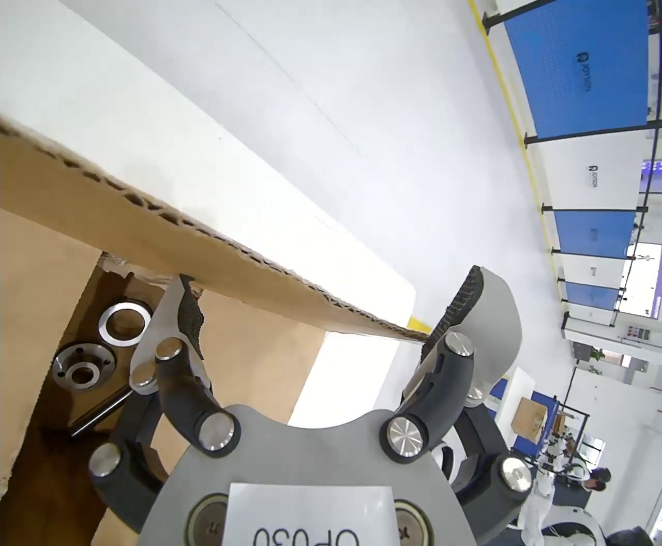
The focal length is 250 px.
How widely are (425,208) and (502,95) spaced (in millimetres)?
1668

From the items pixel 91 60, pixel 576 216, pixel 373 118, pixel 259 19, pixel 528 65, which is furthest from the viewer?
pixel 576 216

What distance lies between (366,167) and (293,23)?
2.223ft

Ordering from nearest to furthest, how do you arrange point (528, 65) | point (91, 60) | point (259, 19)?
point (91, 60) → point (259, 19) → point (528, 65)

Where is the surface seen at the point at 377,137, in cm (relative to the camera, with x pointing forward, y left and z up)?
(131.0, -32.3, 66.9)

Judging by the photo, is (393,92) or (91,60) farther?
(393,92)

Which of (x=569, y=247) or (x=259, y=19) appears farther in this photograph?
(x=569, y=247)

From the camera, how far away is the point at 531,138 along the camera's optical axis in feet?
8.360

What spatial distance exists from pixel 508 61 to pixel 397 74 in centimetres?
168.7

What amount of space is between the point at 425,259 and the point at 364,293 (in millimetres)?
1403

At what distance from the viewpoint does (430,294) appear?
5.935 feet

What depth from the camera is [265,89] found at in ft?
3.092

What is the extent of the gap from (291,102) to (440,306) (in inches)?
68.12

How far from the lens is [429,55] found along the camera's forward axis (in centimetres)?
147.6

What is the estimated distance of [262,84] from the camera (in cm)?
93.5

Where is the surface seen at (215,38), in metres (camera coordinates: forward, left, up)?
(0.823, 0.346, 0.777)

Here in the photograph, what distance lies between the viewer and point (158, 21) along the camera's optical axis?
720 millimetres

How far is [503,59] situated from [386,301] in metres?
2.930

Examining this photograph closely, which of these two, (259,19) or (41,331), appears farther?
(259,19)

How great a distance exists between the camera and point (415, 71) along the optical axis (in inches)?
55.80

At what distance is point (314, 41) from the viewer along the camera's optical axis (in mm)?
1031

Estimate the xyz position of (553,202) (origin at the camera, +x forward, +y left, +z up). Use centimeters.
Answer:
(309.6, -322.1, 80.5)

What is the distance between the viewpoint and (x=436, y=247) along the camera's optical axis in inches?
70.10
